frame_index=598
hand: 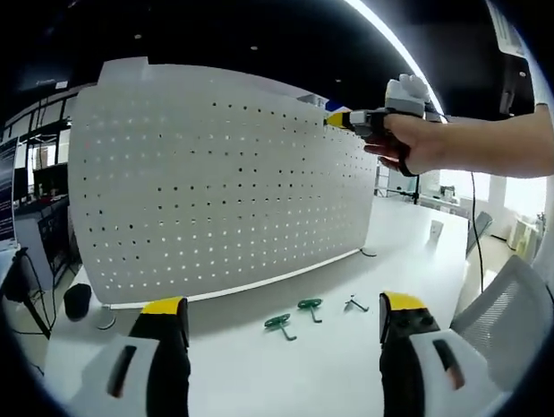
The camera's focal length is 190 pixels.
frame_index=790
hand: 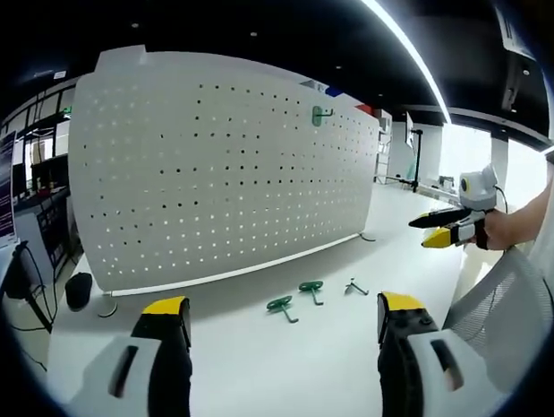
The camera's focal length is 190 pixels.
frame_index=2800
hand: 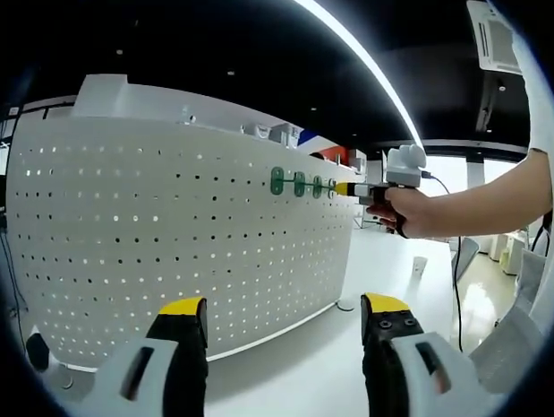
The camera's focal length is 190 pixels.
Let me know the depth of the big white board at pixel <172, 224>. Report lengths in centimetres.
20.5 centimetres

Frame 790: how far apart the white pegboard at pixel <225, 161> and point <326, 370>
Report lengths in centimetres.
33.0 centimetres

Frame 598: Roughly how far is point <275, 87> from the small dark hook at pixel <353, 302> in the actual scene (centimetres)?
338.3 centimetres

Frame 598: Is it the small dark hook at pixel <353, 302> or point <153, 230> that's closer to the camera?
point <153, 230>

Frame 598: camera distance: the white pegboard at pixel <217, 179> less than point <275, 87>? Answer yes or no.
yes

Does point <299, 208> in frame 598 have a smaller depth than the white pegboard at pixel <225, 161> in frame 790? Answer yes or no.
no

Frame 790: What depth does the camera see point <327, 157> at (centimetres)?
39.6 centimetres

